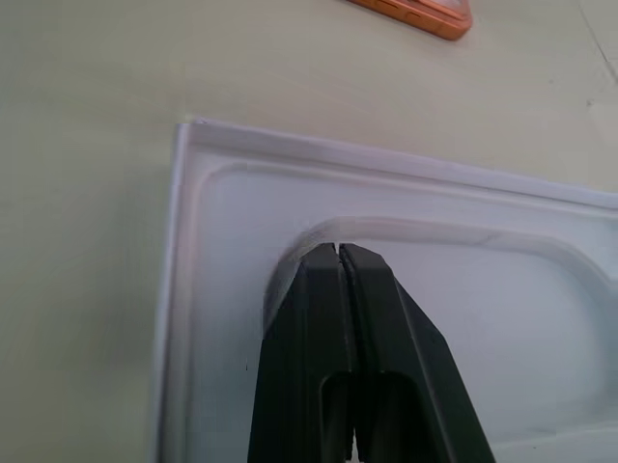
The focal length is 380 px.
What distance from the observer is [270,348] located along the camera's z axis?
6.3 centimetres

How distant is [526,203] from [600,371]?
0.06m

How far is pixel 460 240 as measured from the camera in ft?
0.40

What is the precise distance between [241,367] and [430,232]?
70mm

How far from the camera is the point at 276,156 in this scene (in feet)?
0.36

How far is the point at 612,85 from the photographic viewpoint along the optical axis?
0.26m

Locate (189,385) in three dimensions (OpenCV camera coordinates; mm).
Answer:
(-24, 33, 81)

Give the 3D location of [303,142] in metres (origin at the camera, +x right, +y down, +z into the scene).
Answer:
(0.000, -0.026, 0.111)

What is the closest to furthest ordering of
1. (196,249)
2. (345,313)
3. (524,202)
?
(345,313) → (196,249) → (524,202)

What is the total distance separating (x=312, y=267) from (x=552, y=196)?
0.11 m

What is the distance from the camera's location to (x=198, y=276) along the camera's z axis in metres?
0.09

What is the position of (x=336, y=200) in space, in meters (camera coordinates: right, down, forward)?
(0.010, -0.009, 0.113)

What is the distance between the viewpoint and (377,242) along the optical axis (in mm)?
115

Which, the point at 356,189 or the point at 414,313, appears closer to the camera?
the point at 414,313

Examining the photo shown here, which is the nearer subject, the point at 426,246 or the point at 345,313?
the point at 345,313

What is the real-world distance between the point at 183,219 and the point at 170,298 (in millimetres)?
20

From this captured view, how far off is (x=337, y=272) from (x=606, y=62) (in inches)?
12.56

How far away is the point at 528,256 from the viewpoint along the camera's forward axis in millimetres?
132

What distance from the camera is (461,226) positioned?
12.2 centimetres

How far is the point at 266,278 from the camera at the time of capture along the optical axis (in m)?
0.10

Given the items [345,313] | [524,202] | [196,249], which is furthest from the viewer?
[524,202]

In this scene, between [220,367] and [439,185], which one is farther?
[439,185]

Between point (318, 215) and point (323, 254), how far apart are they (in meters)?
0.03
